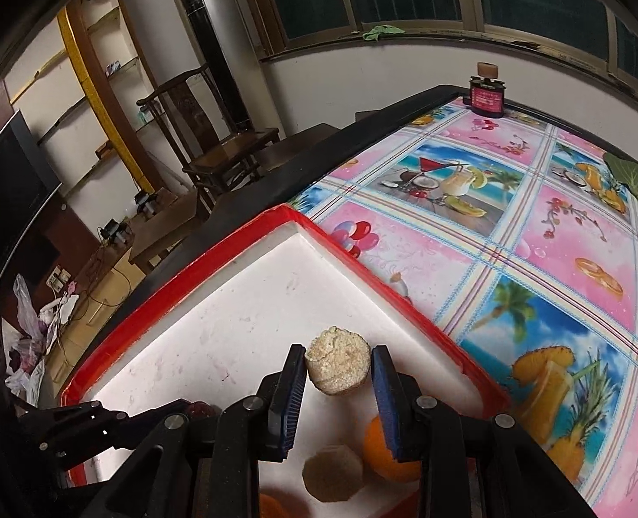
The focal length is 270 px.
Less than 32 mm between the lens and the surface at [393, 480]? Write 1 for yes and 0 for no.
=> 0
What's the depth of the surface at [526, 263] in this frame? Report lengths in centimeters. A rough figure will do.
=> Maybe 15 cm.
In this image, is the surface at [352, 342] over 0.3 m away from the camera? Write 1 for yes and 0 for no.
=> 0
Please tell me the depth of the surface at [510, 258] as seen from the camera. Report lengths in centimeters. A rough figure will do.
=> Its depth is about 15 cm.
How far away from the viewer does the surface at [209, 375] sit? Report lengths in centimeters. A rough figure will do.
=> Depth: 15 cm.
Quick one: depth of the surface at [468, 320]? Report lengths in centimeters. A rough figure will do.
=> The depth is 14 cm.
